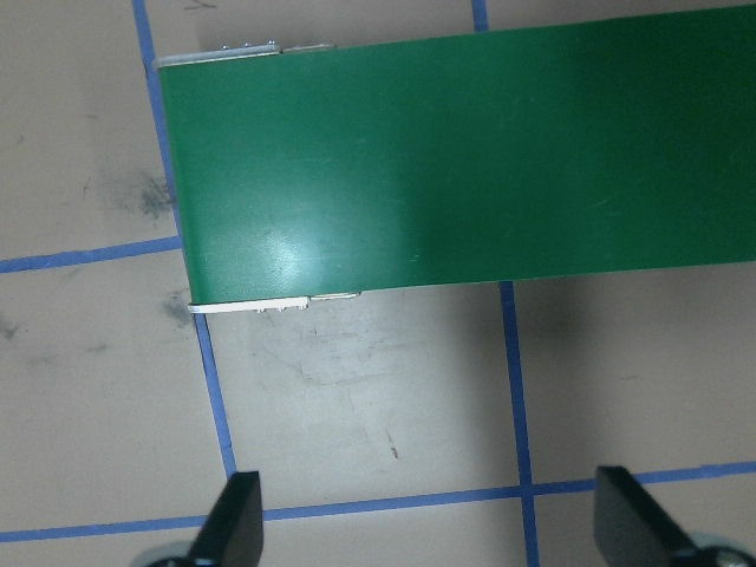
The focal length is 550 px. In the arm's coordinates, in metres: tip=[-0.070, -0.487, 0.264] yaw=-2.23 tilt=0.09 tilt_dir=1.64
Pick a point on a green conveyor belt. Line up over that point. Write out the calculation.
Green conveyor belt: pixel (584, 148)
Where the gripper would land: (421, 301)
Offset right in the picture ~ 0.100 m
Offset up in the picture ~ 0.109 m
Picture right, in the arm's axes = (cos(yaw), sin(yaw)) = (cos(-2.23), sin(-2.23)) = (-0.612, -0.790)
Picture up, in the arm's axes = (-sin(yaw), cos(yaw)) = (0.790, -0.612)
Move = offset right * picture right + offset up * picture up = 0.100 * (-0.612, -0.790) + 0.109 * (0.790, -0.612) = (0.025, -0.146) m
New position = tip + move = (-0.070, -0.487) + (0.025, -0.146) = (-0.045, -0.633) m
Distance to move = sqrt(0.025**2 + (-0.146)**2) = 0.148 m
Lined up to begin with (within 0.02 m)? 0.148 >= 0.02, so no
